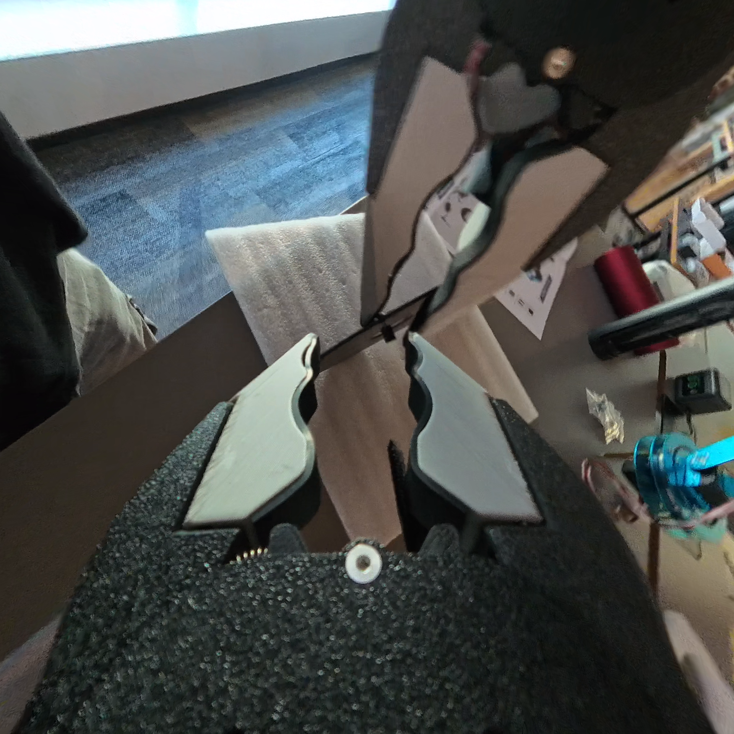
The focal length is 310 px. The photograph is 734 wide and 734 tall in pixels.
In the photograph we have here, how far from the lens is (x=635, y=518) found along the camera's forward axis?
1.281 feet

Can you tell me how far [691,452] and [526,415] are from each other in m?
0.210

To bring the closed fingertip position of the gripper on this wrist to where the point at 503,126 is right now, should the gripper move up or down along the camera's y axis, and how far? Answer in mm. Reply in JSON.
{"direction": "up", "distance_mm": 74}

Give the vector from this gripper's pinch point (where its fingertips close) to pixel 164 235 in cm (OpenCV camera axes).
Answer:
(-88.0, -55.7, 119.0)

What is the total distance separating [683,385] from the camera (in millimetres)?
576

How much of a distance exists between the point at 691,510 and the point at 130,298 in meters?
0.894

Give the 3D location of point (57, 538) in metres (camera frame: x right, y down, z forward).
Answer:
(-0.177, 0.098, 0.176)

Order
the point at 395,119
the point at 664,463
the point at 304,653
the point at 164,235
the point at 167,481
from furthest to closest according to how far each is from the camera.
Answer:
the point at 164,235
the point at 664,463
the point at 395,119
the point at 167,481
the point at 304,653

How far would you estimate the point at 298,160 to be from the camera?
6.004 feet

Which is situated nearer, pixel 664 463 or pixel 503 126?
pixel 503 126

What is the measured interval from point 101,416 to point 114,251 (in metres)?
1.418

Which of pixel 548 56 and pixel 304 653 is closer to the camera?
pixel 304 653

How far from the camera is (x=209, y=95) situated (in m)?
1.681

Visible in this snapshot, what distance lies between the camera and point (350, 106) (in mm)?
2209

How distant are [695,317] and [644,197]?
206.02 inches

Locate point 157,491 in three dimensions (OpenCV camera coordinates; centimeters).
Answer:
(-4.6, 2.7, 6.7)

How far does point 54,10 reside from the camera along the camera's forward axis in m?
1.085

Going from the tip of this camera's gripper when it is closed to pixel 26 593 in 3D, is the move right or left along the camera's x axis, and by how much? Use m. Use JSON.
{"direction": "left", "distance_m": 0.181}

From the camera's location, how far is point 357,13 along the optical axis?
6.561ft

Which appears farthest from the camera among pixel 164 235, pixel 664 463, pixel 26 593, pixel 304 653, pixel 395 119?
pixel 164 235

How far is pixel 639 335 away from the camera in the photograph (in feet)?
1.490

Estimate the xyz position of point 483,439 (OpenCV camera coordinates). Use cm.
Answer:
(3.0, 1.9, 8.0)

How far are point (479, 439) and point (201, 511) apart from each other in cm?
6.6

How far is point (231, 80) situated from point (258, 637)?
2343 mm

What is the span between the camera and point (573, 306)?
1.711ft

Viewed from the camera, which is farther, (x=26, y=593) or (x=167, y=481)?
(x=26, y=593)

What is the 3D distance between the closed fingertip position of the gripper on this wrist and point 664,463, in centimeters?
41.4
